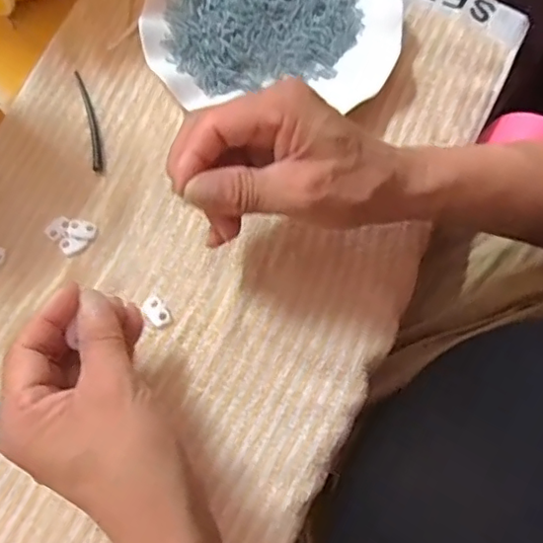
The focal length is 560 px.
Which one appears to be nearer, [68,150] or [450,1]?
[68,150]

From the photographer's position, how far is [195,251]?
1.211ft

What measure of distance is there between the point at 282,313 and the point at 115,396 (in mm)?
139

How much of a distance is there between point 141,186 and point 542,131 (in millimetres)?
290

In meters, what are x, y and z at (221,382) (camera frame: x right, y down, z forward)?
(-0.031, 0.068, 0.344)

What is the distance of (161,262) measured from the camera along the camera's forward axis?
0.37 meters

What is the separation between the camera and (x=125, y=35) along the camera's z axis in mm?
416

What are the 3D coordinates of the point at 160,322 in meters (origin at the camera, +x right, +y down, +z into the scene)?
(-0.071, 0.032, 0.350)

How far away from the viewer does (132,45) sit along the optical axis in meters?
0.41

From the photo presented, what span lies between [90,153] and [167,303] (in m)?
0.12

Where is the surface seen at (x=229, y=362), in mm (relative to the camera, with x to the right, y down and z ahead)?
(-27, 56, 348)

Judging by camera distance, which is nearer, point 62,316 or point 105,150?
point 62,316

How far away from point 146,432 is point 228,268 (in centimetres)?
14.5

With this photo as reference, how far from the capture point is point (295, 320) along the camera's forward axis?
1.182 feet

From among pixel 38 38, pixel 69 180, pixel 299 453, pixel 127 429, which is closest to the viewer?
pixel 127 429

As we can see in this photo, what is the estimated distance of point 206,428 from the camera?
1.097ft

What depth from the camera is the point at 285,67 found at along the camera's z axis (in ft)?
1.36

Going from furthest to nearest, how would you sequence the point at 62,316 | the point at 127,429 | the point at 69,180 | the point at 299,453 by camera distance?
the point at 69,180 → the point at 299,453 → the point at 62,316 → the point at 127,429

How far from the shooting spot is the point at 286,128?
0.919 ft

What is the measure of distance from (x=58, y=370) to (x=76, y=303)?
0.04 meters

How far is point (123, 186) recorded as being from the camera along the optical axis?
15.00 inches

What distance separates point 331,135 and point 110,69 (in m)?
0.21

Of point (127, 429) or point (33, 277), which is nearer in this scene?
point (127, 429)
